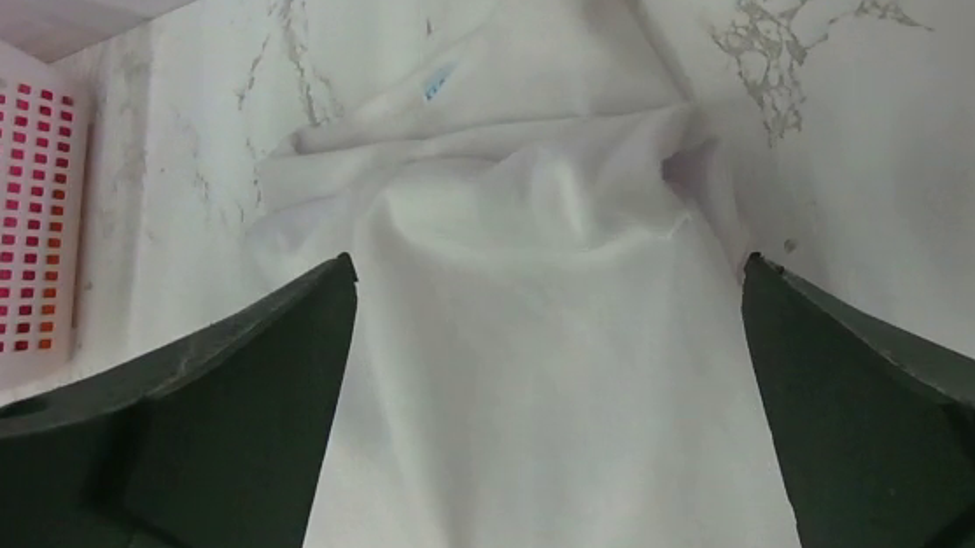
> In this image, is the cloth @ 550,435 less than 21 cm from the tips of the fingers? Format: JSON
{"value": true}
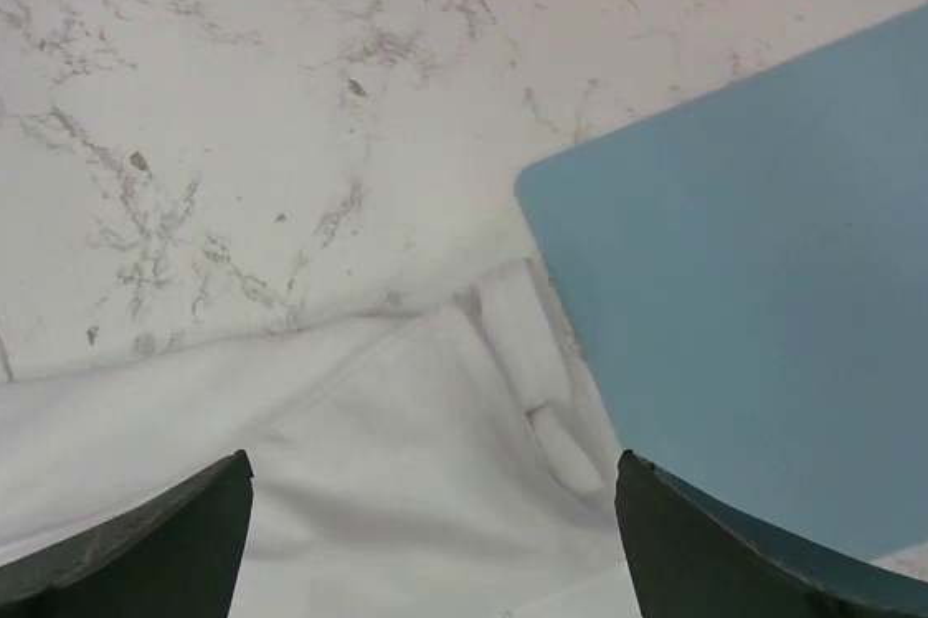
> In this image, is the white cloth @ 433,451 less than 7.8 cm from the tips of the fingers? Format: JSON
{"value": false}
